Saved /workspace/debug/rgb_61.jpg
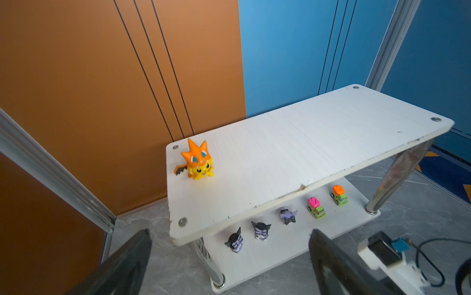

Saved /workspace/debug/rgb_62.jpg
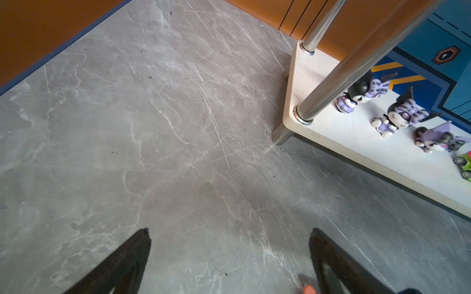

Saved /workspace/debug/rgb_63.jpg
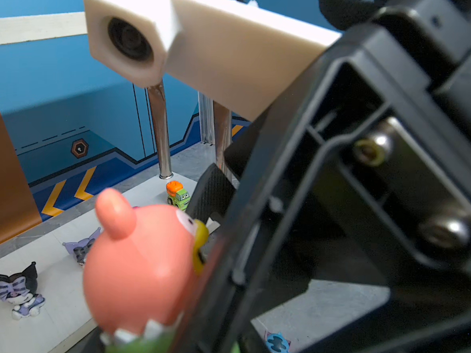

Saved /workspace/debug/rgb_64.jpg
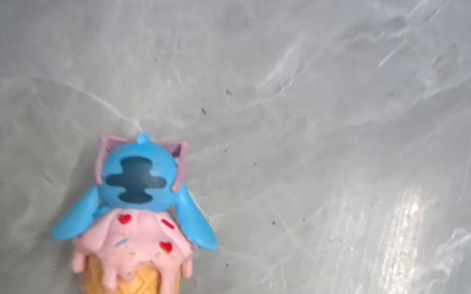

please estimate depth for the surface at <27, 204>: About 14.5 cm
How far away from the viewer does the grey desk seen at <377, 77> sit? About 17.8 cm
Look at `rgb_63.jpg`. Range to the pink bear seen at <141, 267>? About 6.4 cm
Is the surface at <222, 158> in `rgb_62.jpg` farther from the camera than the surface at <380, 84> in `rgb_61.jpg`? No
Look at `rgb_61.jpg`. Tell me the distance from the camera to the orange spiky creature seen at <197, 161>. About 22.7 cm
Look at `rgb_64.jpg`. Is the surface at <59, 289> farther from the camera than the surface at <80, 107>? No
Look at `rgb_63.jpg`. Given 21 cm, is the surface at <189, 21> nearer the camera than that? Yes
